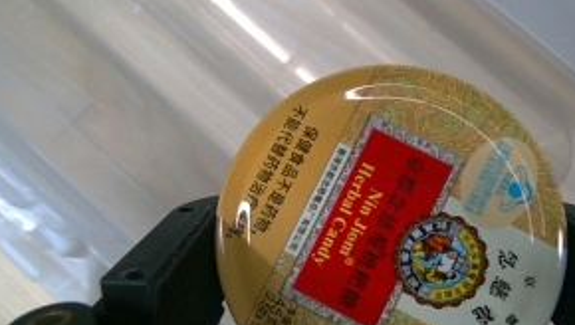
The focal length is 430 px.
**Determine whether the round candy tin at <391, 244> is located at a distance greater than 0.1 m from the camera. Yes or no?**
No.

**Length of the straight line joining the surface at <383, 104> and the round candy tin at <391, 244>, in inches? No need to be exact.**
Just about 1 in.

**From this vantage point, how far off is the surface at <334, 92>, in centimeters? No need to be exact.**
Approximately 9 cm.

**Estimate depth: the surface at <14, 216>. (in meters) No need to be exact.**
About 0.23 m.

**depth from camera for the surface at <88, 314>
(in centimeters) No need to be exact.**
That's 7 cm.

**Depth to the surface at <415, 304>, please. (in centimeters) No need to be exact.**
The surface at <415, 304> sits about 8 cm away.

